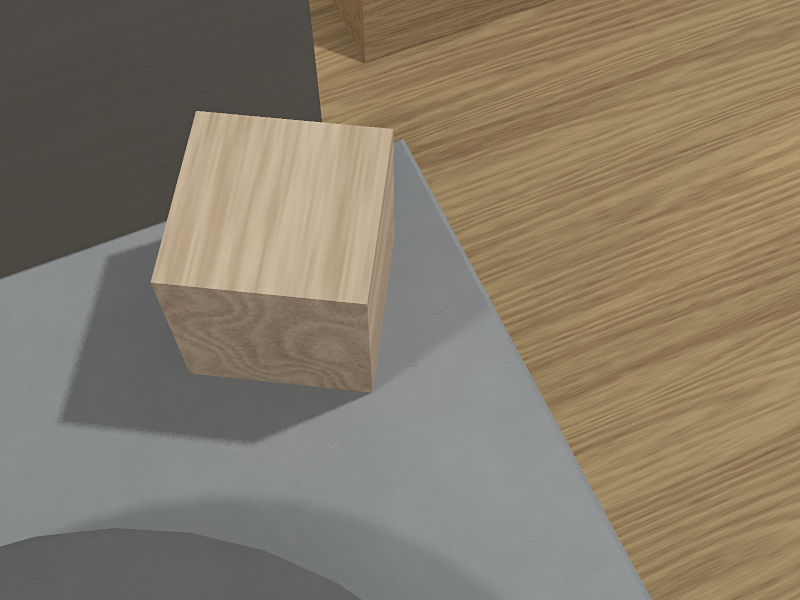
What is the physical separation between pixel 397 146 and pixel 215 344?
0.10m

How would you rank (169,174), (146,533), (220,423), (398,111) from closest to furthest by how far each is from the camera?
(146,533), (220,423), (169,174), (398,111)

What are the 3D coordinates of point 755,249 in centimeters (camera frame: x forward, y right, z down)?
(127.6, 43.8, -6.2)

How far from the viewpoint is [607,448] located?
115.2 centimetres

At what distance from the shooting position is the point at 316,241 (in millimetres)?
268

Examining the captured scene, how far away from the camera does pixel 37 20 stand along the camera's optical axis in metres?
0.41

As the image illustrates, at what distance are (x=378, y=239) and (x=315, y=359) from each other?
41 mm

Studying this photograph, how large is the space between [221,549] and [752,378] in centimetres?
103.6

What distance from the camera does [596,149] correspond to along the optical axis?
134.9cm

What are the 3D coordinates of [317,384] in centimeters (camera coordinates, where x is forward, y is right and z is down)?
(30.7, -2.4, 2.5)

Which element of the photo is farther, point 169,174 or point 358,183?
point 169,174

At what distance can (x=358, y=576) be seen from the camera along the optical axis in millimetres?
282

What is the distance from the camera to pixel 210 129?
285 millimetres

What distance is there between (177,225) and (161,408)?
0.208ft

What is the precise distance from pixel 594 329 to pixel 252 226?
99.2cm

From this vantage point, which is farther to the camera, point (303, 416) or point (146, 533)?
point (303, 416)

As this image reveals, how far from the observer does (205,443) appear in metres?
0.30

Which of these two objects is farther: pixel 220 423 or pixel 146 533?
pixel 220 423

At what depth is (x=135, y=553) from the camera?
10.28 inches

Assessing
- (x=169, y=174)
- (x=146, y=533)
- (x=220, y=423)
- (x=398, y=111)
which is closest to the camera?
(x=146, y=533)

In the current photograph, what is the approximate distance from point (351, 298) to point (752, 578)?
0.95 meters

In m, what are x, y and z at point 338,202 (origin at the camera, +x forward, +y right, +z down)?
(0.274, -0.016, -0.026)

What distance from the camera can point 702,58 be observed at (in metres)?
1.42
